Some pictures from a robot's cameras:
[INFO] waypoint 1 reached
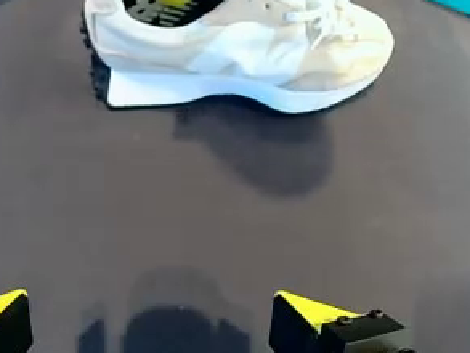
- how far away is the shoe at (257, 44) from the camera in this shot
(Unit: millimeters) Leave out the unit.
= 241
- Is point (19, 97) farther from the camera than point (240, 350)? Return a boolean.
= true
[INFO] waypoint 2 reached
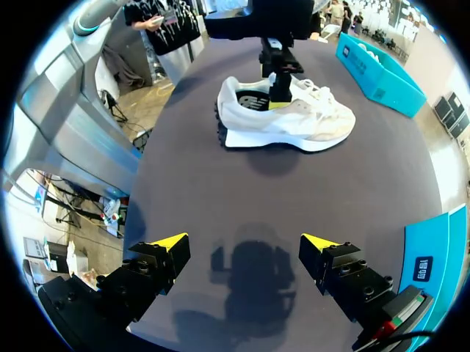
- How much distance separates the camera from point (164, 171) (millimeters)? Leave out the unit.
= 297
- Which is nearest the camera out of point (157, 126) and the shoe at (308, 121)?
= shoe at (308, 121)
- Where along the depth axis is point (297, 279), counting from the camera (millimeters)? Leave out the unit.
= 206
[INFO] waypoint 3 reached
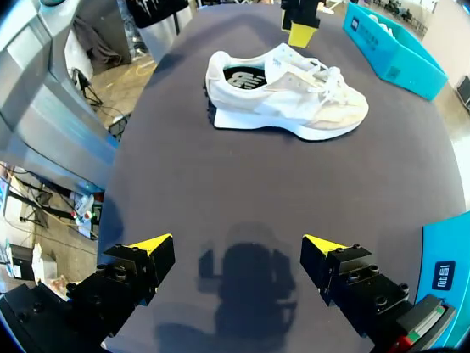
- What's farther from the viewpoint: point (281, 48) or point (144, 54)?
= point (144, 54)
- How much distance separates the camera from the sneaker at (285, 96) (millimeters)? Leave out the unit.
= 221
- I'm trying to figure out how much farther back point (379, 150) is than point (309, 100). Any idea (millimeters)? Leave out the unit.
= 36
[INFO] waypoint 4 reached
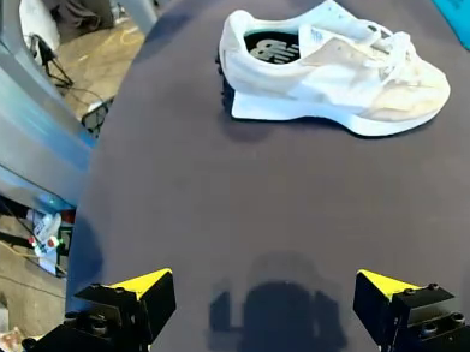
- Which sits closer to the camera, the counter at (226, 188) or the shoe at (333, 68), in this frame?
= shoe
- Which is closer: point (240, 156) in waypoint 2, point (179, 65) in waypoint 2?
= point (240, 156) in waypoint 2
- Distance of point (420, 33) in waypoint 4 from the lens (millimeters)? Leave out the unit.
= 323
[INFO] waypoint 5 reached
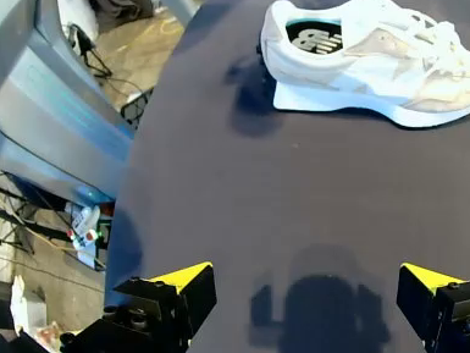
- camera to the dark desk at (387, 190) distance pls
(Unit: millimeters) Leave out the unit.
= 227
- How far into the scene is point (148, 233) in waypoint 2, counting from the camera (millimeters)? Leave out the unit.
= 250
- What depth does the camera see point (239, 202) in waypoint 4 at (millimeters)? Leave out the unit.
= 270
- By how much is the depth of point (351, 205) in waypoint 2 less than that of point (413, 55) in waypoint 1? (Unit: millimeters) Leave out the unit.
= 128
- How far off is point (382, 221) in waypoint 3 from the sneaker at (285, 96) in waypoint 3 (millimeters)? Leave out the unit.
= 261
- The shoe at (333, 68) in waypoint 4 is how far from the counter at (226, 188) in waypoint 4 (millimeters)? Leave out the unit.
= 170
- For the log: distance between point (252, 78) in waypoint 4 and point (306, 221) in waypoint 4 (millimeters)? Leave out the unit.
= 155
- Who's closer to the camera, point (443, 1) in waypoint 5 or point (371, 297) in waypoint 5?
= point (371, 297) in waypoint 5
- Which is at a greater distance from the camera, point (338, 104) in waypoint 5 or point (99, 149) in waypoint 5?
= point (99, 149) in waypoint 5
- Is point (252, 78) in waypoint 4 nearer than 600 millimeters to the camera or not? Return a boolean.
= true
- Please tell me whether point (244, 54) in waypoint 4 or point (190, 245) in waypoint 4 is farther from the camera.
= point (190, 245) in waypoint 4
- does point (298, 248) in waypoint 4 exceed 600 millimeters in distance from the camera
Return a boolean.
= false
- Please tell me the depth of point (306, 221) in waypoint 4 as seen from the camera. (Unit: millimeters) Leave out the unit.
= 248
